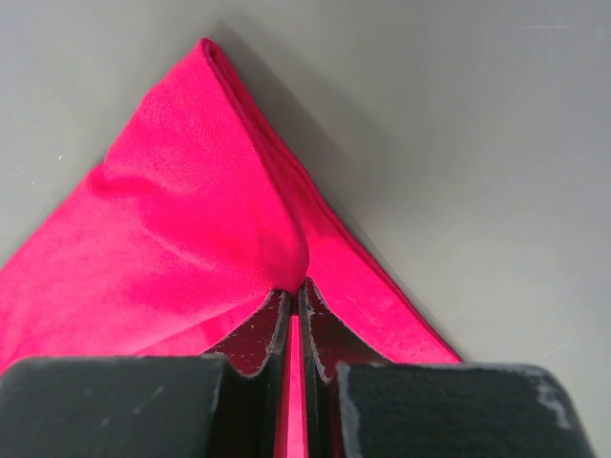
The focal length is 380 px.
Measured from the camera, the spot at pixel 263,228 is 151 mm away.
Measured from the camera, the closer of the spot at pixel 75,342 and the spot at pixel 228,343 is the spot at pixel 228,343.
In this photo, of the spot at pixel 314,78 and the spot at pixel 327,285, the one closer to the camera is the spot at pixel 314,78.
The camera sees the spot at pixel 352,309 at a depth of 186 mm.
